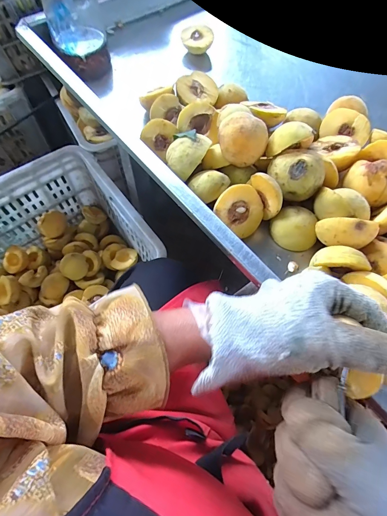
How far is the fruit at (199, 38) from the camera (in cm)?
58.6
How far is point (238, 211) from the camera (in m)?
0.389
